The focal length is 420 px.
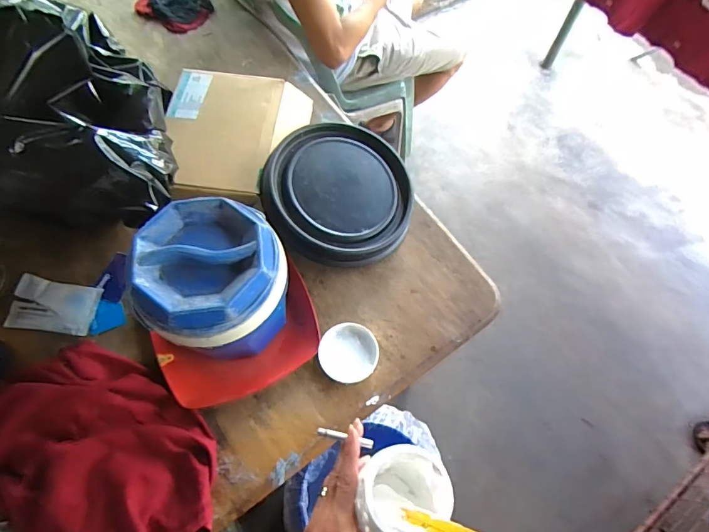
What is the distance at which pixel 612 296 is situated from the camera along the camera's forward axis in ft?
4.806

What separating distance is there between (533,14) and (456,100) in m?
0.712

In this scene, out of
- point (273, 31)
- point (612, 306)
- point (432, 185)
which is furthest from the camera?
point (432, 185)

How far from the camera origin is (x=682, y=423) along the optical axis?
1.316 m

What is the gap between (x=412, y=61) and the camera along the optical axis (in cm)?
124.8

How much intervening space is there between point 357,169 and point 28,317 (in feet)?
1.902

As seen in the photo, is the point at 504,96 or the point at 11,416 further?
the point at 504,96

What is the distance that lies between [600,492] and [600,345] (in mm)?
452

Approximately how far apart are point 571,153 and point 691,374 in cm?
89.5

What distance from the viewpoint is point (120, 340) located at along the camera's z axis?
67.2 cm

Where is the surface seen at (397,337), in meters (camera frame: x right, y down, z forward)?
(0.070, 0.117, 0.693)

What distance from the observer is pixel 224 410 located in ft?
2.075

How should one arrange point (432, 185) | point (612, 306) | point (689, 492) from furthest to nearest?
point (432, 185), point (612, 306), point (689, 492)

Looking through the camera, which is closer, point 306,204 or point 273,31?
point 306,204

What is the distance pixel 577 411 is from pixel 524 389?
0.549ft

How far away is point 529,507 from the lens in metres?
1.165

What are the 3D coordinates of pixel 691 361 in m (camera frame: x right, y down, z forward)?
(1.102, 0.313, 1.390)

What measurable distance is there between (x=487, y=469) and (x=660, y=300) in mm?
841

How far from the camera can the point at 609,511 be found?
114.7 cm

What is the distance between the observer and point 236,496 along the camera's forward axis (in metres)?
0.599

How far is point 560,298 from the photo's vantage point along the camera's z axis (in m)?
1.459

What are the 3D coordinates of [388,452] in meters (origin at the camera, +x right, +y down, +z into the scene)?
(0.035, 0.192, 0.437)

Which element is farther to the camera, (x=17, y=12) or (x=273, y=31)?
(x=273, y=31)
